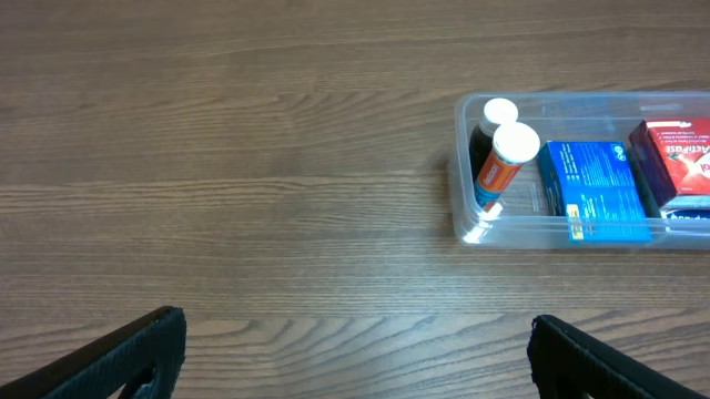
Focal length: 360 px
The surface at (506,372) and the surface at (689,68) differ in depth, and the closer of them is the surface at (506,372).
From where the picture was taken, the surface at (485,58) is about 492 mm away.
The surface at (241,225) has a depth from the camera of 401 mm.
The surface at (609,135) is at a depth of 385 mm.
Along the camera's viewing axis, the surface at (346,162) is 430 mm out.
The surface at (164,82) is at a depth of 492 mm.
